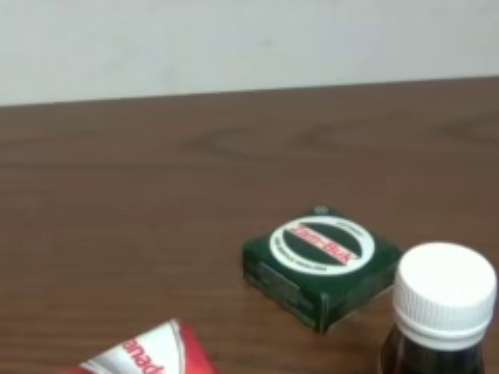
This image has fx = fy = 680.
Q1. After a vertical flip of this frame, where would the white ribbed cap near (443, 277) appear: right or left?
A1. right

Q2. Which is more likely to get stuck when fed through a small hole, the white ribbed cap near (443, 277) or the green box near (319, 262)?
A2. the green box

